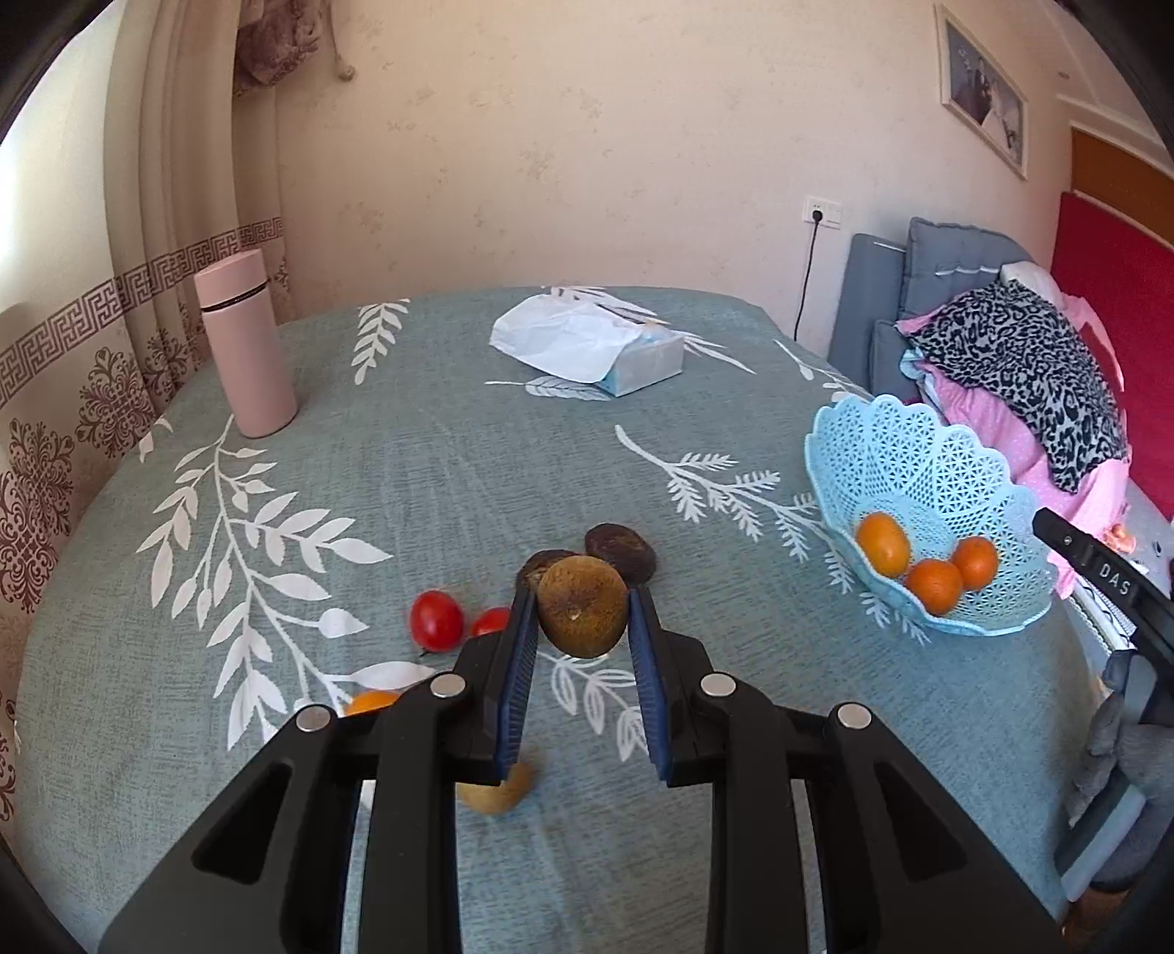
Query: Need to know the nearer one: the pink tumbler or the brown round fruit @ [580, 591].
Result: brown round fruit
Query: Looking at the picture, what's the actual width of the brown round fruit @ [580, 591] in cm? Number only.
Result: 2.3
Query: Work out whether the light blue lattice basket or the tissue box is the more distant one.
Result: tissue box
